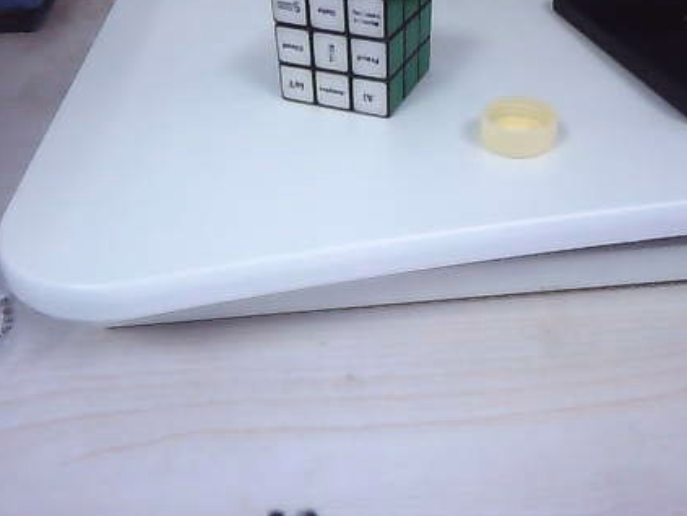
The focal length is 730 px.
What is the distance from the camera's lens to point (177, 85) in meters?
0.39

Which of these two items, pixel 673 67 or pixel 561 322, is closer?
pixel 561 322

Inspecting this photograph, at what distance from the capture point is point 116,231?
29.4 centimetres

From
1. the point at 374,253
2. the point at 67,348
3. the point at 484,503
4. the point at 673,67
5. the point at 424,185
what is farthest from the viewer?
the point at 673,67

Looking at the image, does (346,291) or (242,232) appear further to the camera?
(346,291)

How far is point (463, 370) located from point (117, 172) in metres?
0.17

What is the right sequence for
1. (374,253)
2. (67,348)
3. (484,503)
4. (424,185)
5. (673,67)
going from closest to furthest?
1. (484,503)
2. (374,253)
3. (424,185)
4. (67,348)
5. (673,67)

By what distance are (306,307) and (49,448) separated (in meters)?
0.11

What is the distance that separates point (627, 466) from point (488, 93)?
0.19 meters

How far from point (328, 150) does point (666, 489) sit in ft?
0.62

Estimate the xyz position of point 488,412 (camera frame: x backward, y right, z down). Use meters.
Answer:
(-0.283, 0.056, 0.060)

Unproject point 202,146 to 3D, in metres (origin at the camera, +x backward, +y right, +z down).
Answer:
(-0.339, -0.065, -0.051)

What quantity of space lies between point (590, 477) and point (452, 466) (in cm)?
4.8

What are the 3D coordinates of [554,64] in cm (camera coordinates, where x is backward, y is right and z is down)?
(-38.3, 11.1, -10.2)

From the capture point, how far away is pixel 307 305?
31.7 centimetres

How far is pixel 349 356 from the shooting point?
0.31 m

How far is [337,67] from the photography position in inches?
13.50

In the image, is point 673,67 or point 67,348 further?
point 673,67

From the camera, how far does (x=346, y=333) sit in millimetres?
321

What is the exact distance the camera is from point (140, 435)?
0.29m

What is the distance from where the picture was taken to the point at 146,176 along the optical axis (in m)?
0.32

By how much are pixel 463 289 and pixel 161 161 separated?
0.14m

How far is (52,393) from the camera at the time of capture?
306 mm
